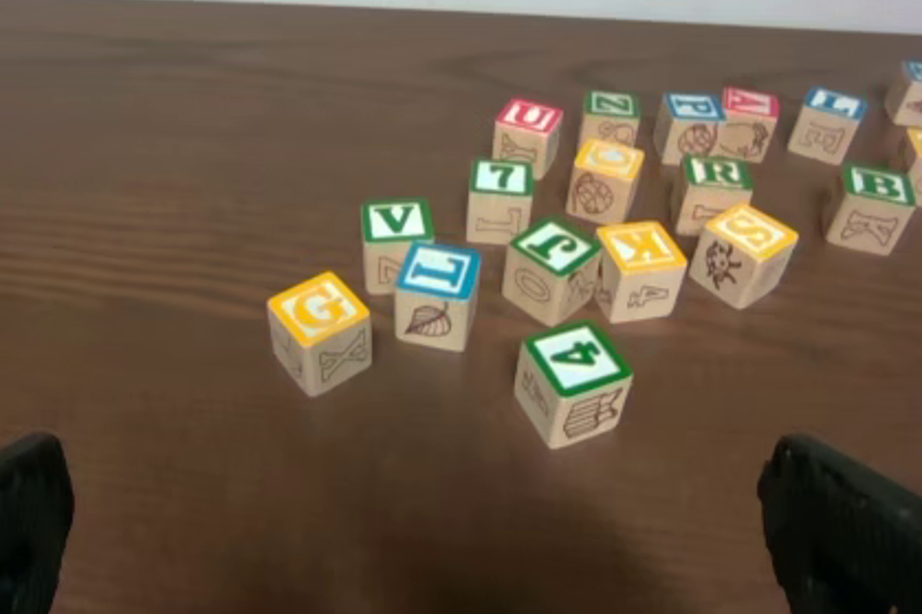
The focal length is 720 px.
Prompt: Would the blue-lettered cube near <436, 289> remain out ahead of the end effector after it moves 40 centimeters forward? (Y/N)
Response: N

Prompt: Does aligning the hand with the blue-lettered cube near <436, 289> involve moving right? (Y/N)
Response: Y

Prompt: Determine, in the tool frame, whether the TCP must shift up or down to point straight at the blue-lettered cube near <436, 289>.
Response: It's down.

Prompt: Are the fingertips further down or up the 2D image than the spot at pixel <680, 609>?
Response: The fingertips are further up in the 2D image.

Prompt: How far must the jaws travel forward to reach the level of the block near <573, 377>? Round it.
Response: About 13 centimeters along the axis.

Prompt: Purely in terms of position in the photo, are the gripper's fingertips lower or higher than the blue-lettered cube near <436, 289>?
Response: The gripper's fingertips are lower in the photo.

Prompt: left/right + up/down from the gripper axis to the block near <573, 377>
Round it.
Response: Shift 6 centimeters right and 9 centimeters down.

